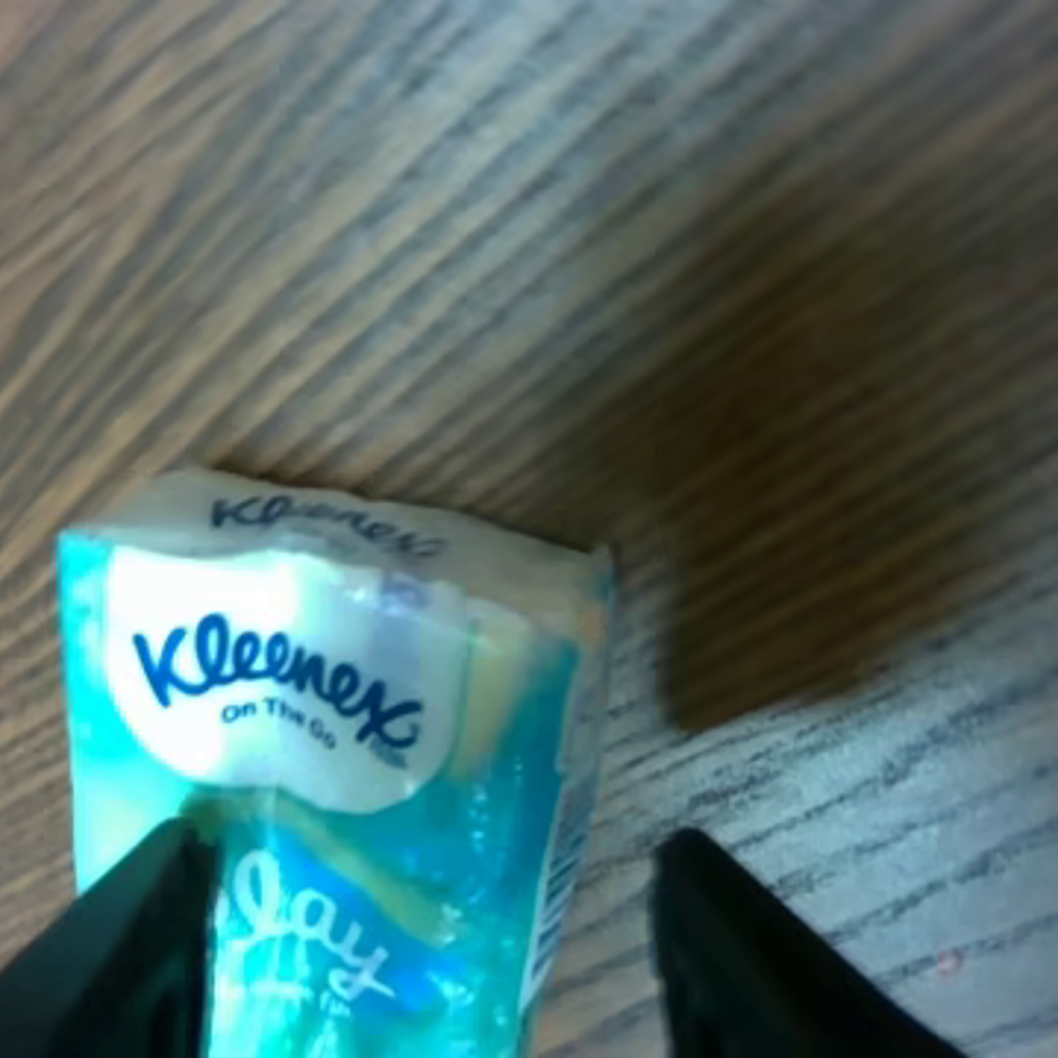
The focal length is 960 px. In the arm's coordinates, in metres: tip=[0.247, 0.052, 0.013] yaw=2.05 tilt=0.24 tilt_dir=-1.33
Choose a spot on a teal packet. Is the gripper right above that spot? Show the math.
Teal packet: at (333, 648)
Going straight down, the gripper lands at: (457, 874)
Gap right in the picture ≈ -0.010 m
Gap up in the picture ≈ 0.026 m
Picture right, in the arm's axes = (cos(yaw), sin(yaw)) = (cos(2.05), sin(2.05)) = (-0.461, 0.887)
Picture up, in the arm's axes = (-sin(yaw), cos(yaw)) = (-0.887, -0.461)
Move = gap right × picture right + gap up × picture up = -0.010 × (-0.461, 0.887) + 0.026 × (-0.887, -0.461) = (-0.018, -0.021) m
Target = tip + move = (0.247, 0.052) + (-0.018, -0.021) = (0.229, 0.031) m
Length of the move = √((-0.018)² + (-0.021)²) = 0.028 m
Lined up (within 0.02 m)? 0.028 ≥ 0.02, so no
